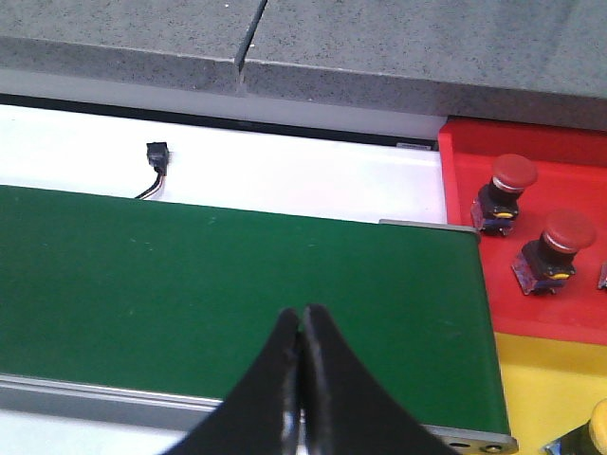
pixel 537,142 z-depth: 0.495 m
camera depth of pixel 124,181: 0.483 m
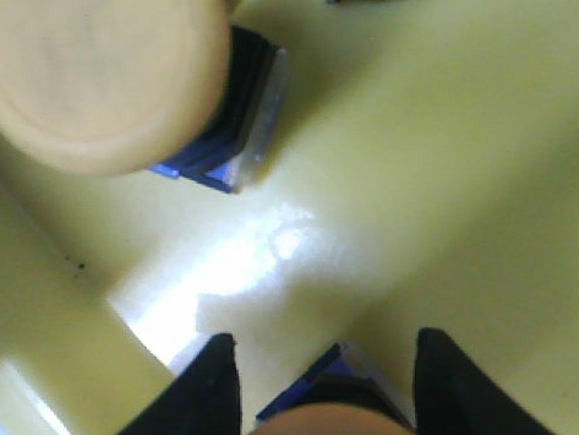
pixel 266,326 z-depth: 0.165 m
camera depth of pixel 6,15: 0.090 m
